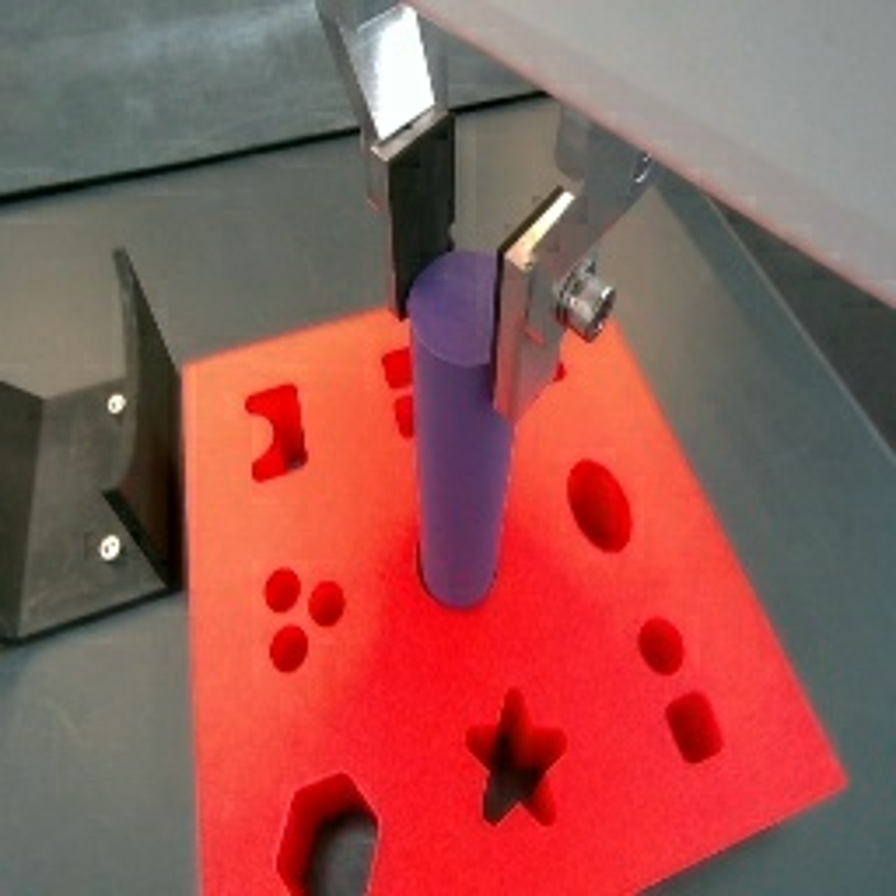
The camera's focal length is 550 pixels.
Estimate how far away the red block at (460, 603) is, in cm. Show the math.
Actual span ≈ 23.6 cm
Edge pixels: (194, 611), (754, 596)
Span in pixels = √((754 - 194)² + (611 - 596)²) = 560 px
Distance from the camera = focal length · actual span / span in pixels = 550 · 23.6 / 560 = 23.2 cm
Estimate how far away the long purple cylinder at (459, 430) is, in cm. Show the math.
Actual span ≈ 2.8 cm
Edge pixels: (419, 432), (510, 428)
Span in pixels = √((510 - 419)² + (432 - 428)²) = 91 px
Distance from the camera = focal length · actual span / span in pixels = 550 · 2.8 / 91 = 16.9 cm
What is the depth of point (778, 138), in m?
0.059
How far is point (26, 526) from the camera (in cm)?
29.0
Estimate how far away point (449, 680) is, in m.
0.215
